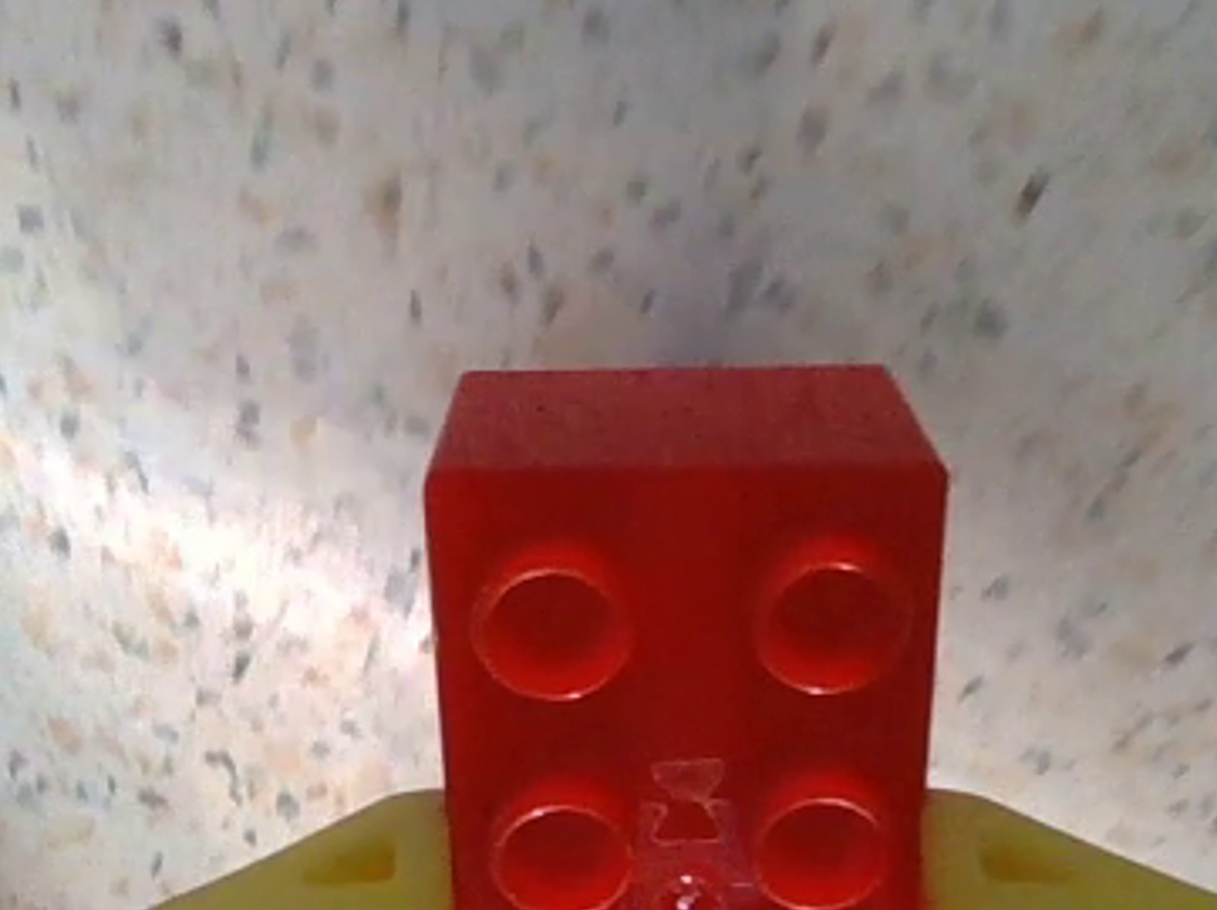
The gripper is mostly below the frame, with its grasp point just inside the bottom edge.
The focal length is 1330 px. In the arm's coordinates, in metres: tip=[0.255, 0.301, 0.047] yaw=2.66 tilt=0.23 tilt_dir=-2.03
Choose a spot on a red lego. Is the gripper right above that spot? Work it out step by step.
Red lego: pixel (686, 709)
Going straight down, the gripper lands at: (692, 874)
Offset right in the picture: about 0.000 m
Offset up in the picture: about 0.017 m
Picture right, in the arm's axes = (cos(yaw), sin(yaw)) = (cos(2.66), sin(2.66)) = (-0.886, 0.463)
Picture up, in the arm's axes = (-sin(yaw), cos(yaw)) = (-0.463, -0.886)
Move = offset right * picture right + offset up * picture up = 0.000 * (-0.886, 0.463) + 0.017 * (-0.463, -0.886) = (-0.008, -0.015) m
New position = tip + move = (0.255, 0.301) + (-0.008, -0.015) = (0.247, 0.286) m
Length of the move = sqrt((-0.008)^2 + (-0.015)^2) = 0.017 m
Lined up (within 0.02 m)? 0.017 < 0.02, so yes
